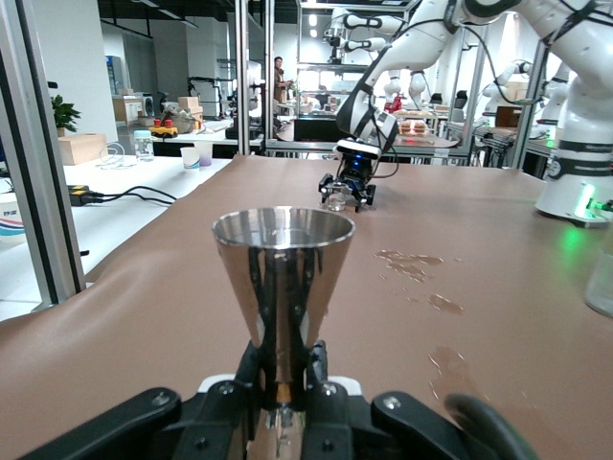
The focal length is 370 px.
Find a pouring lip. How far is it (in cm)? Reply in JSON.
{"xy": [228, 241], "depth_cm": 9.8}
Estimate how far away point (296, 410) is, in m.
0.123
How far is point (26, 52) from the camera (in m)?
0.388
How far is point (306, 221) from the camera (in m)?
0.131
